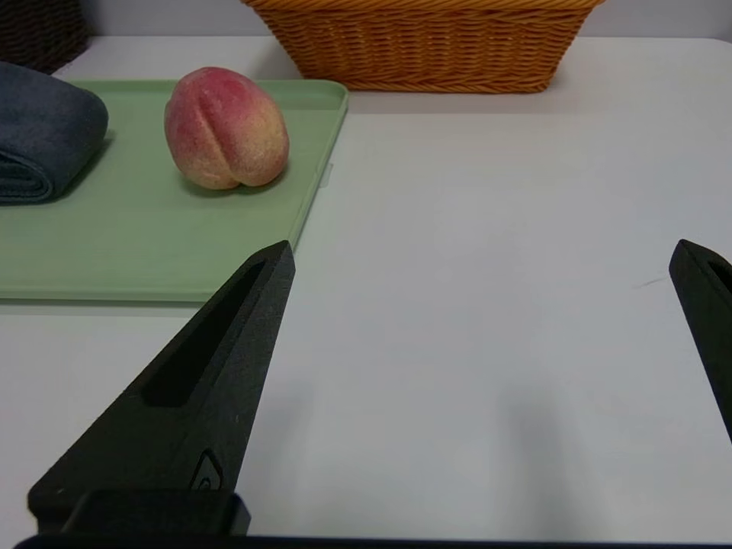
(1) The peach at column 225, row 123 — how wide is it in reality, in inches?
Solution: 2.7 inches
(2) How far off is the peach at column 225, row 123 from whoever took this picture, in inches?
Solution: The camera is 11.3 inches from the peach at column 225, row 123.
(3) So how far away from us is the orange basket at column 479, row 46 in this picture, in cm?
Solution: Around 41.0 centimetres.
